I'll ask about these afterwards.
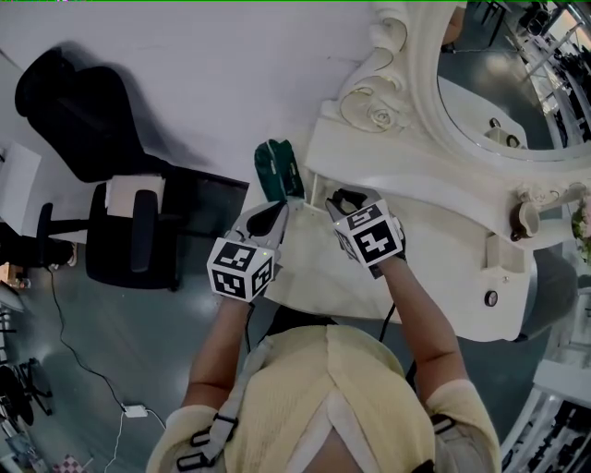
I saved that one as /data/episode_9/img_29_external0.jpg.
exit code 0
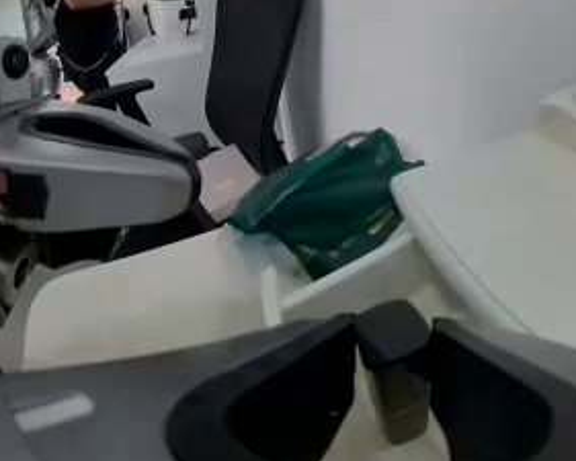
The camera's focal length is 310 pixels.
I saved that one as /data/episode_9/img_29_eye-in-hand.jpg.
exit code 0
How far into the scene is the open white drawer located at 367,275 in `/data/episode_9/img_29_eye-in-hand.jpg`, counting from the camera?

It's about 5.9 inches away.

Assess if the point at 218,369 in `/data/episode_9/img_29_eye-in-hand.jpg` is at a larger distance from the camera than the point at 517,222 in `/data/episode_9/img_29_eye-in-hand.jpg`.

no

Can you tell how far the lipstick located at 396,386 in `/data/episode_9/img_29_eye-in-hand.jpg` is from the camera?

I'd estimate 4.0 inches.

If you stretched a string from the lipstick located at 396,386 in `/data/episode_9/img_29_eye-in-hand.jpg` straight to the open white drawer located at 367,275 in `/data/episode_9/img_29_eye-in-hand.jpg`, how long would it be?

Around 2.3 inches, point to point.

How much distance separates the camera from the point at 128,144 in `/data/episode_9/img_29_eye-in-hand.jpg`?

Looks like 6.0 inches.

